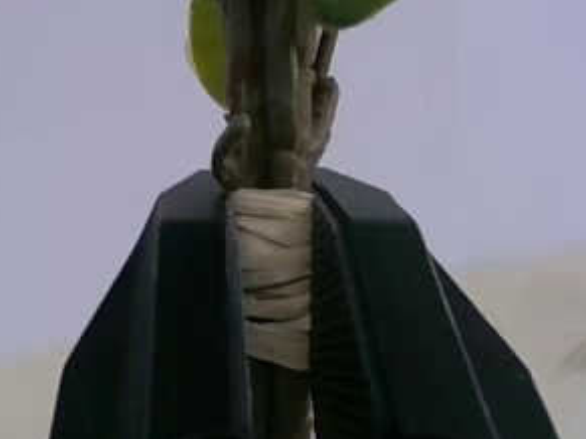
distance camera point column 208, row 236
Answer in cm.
I'd say 8.0 centimeters.

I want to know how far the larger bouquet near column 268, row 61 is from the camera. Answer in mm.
92 millimeters or so.

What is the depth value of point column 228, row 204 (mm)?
Estimated at 90 millimeters.

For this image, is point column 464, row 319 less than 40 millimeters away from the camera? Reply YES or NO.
NO.

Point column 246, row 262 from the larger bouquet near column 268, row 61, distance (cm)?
approx 2.4 centimeters

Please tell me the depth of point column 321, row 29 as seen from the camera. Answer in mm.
About 93 millimeters from the camera.

